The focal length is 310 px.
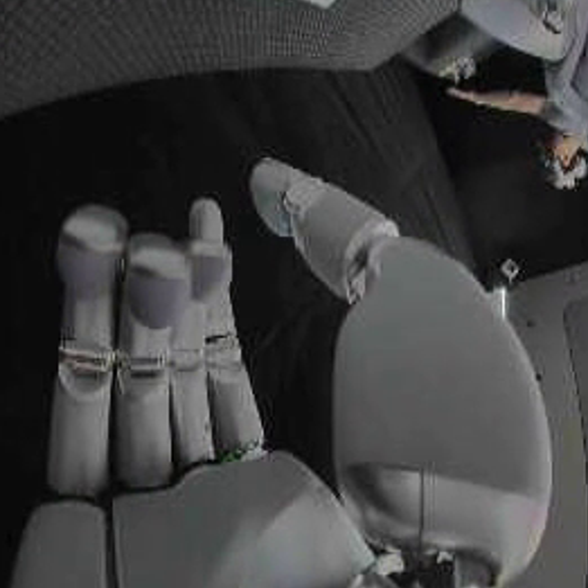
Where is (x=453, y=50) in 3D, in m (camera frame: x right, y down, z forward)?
(0.890, -1.036, 1.317)

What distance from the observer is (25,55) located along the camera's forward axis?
0.12m

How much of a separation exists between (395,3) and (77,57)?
45.6cm

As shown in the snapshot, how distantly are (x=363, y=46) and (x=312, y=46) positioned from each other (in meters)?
0.18

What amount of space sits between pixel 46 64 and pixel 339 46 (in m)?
0.46

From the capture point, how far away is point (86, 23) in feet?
0.46

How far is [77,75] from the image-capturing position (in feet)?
0.57

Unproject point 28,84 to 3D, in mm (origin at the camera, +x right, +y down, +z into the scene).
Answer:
(-188, -120, 142)

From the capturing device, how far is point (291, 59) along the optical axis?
0.41 meters

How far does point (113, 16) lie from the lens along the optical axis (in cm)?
15.2

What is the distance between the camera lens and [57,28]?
0.12 metres

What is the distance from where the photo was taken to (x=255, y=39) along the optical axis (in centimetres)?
30.1

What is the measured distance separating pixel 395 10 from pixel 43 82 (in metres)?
0.51

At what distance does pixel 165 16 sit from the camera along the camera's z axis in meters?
0.19

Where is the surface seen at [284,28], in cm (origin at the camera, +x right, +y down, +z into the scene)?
(-0.6, -25.8, 31.3)

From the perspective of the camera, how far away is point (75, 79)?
0.18m
